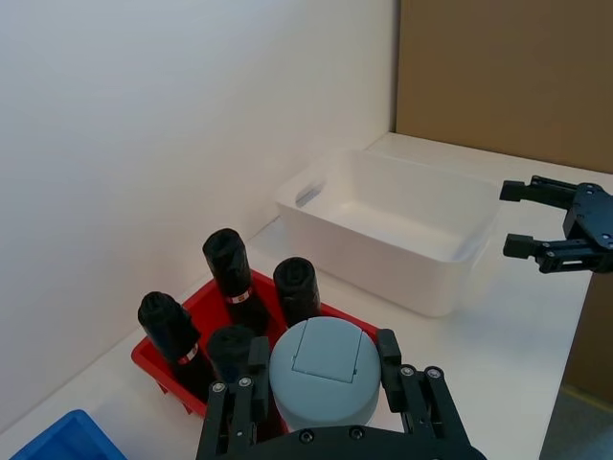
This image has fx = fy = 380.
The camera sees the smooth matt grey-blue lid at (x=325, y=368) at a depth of 168mm.
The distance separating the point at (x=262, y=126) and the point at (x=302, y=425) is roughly 536mm.
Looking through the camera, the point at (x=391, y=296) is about 526mm away.
